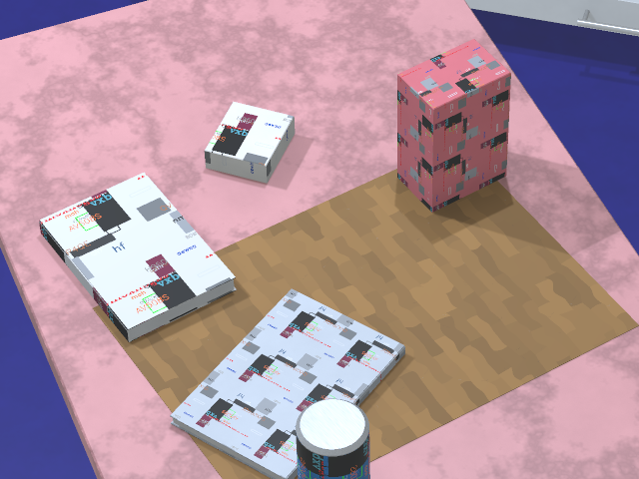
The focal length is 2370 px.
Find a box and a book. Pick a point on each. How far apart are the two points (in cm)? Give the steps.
Box: at (452, 125), depth ≈ 239.6 cm
Book: at (285, 381), depth ≈ 229.6 cm
Difference in the image plane ≈ 30.4 cm
Depth difference = 239.6 − 229.6 = 10.0 cm
Straight-line distance = √(difference in the image plane² + depth difference²) = √(30.4² + 10.0²) = 32.0 cm
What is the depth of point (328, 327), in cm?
234.4
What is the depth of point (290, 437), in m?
2.248
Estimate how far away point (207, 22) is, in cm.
268.8
